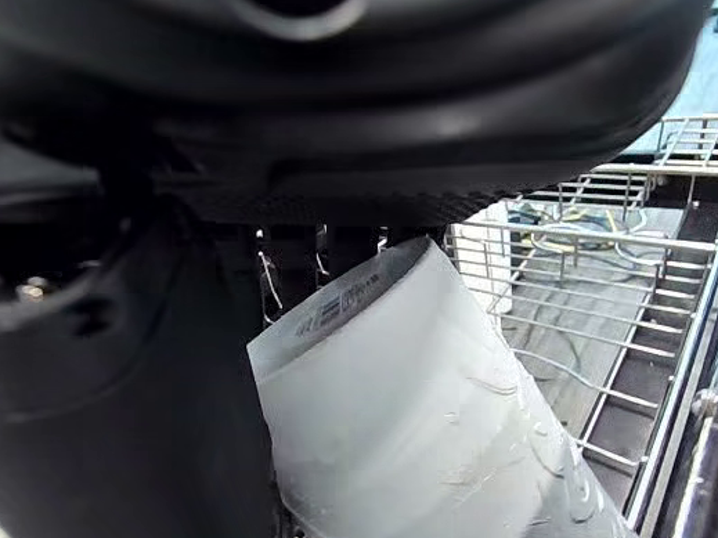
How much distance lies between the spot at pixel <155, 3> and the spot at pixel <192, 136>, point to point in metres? 0.015 m.
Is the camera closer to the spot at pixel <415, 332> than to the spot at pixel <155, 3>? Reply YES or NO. NO.
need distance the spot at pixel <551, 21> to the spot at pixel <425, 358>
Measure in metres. 0.064 m.
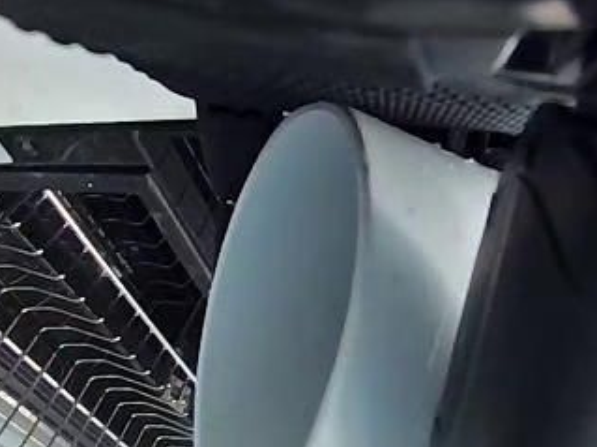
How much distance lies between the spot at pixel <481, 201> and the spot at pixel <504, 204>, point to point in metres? 0.032 m.
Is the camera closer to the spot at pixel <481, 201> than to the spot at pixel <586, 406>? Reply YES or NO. NO.
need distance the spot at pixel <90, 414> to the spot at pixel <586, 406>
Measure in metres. 0.545 m.
